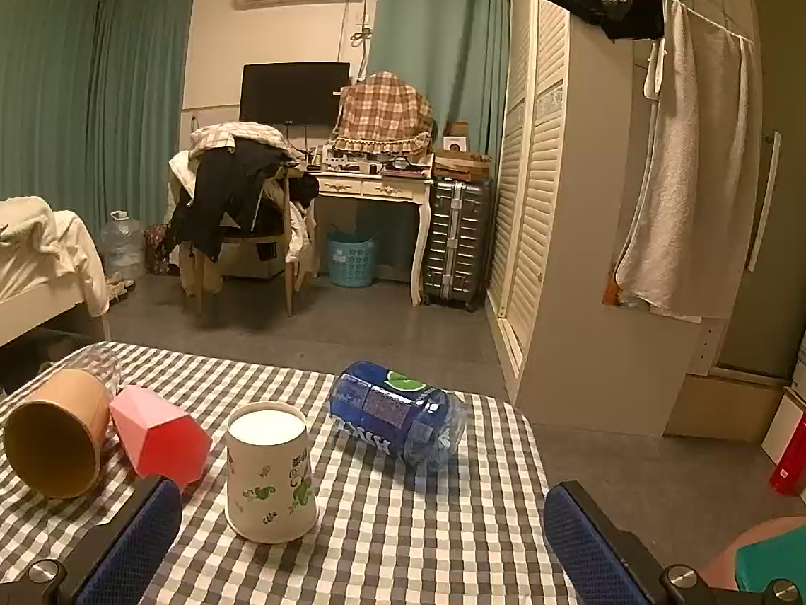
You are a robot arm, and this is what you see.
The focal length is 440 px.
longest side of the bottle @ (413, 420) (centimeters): 12.0
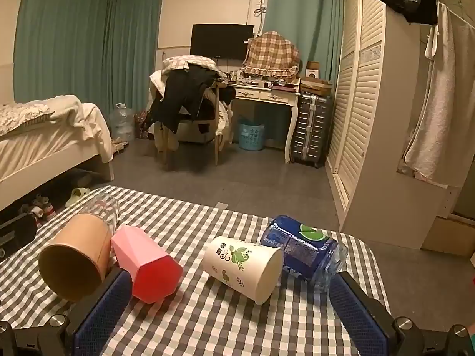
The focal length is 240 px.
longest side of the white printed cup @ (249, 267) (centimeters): 9.3
